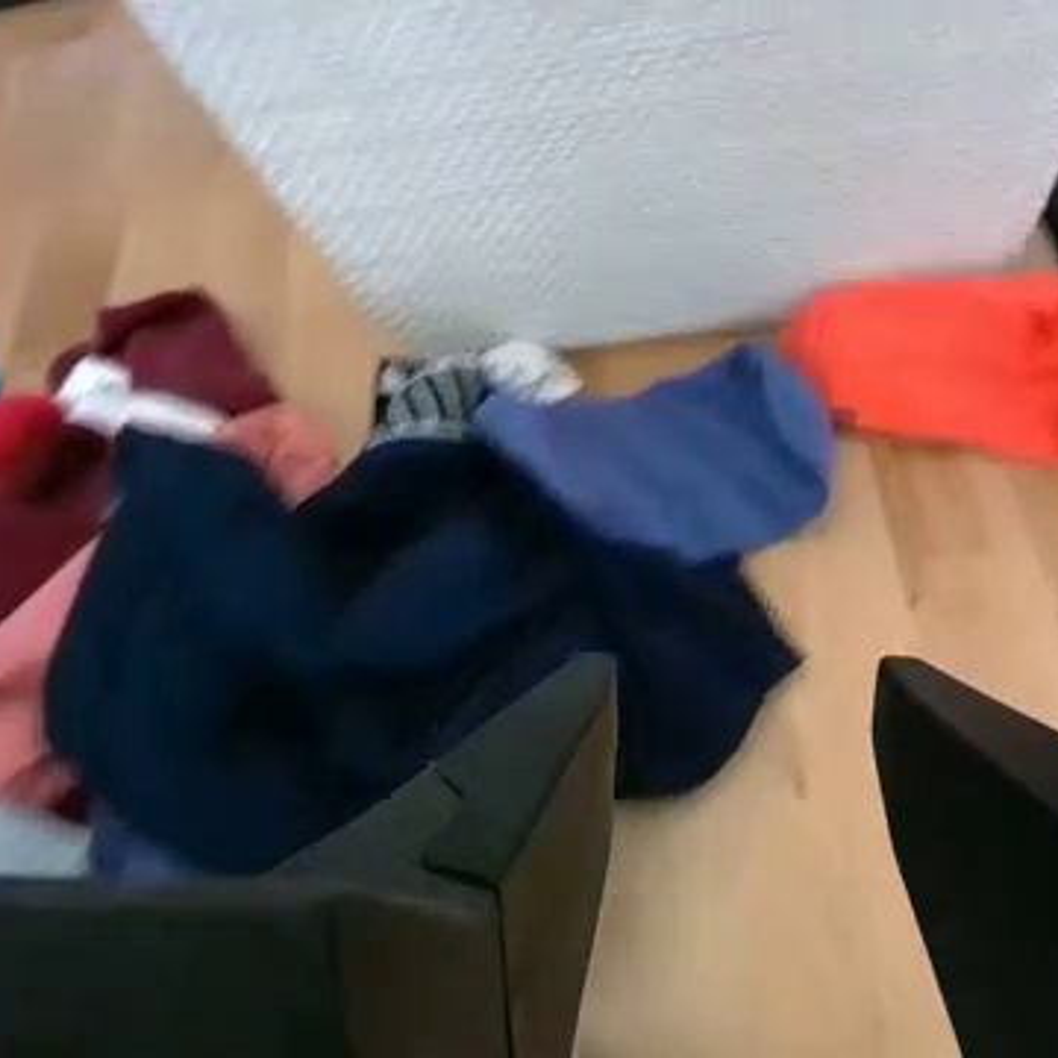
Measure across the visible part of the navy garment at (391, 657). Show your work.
Physical size ≈ 21.7 cm
Edge pixels: (57, 649), (792, 668)
Size in the image = √((792 − 57)² + (668 − 649)²) = 735 px
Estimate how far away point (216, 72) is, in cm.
26.5
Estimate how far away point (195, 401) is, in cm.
39.0
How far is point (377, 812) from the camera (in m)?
0.068
